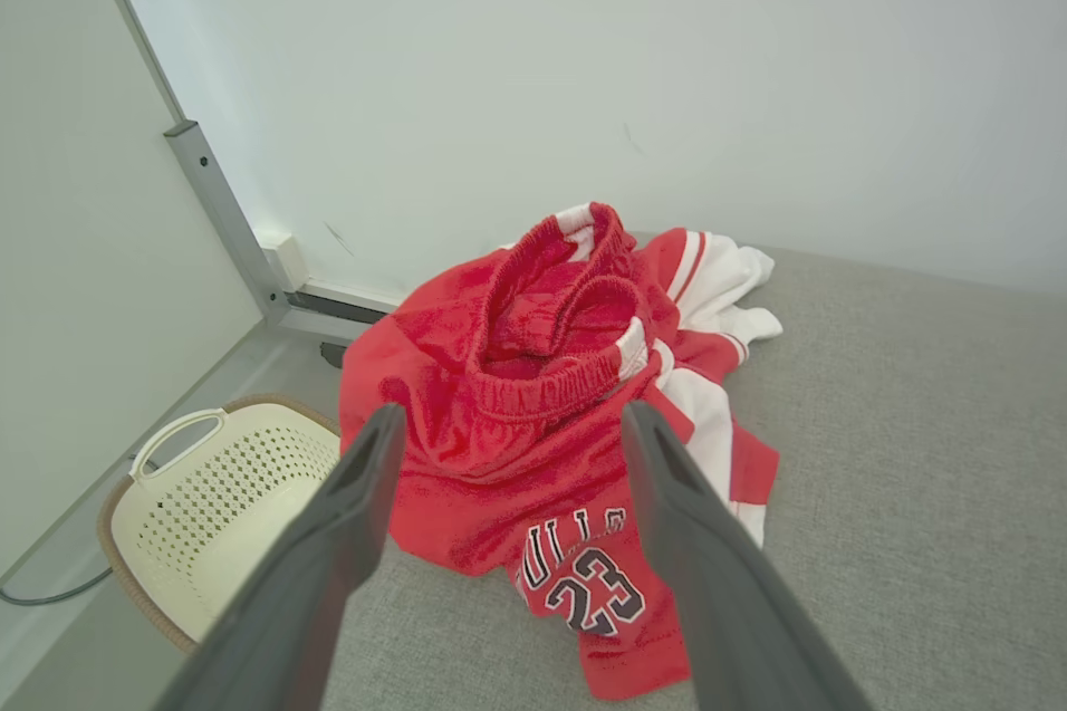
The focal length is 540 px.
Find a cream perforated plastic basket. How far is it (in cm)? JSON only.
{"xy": [238, 483], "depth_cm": 71.4}
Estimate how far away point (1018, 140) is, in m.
0.421
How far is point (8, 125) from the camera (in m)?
0.552
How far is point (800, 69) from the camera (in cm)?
45.7
